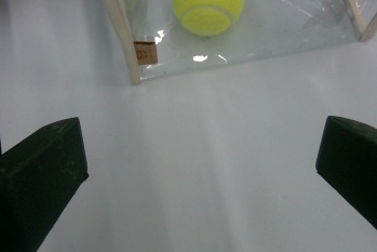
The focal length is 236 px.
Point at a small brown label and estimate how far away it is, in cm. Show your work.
Location: (145, 52)
Opposite edges: (136, 53), (156, 52)
Size in pixels = sqrt((156 - 136)^2 + (53 - 52)^2) = 20 px
Actual size ≈ 1.6 cm
Distance = focal length * actual size / size in pixels = 236 * 1.6 / 20 = 18.9 cm
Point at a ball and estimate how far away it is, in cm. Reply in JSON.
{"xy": [207, 17], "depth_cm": 21.0}
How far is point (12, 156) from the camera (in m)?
0.063
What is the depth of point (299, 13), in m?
0.251
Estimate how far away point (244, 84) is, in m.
0.236
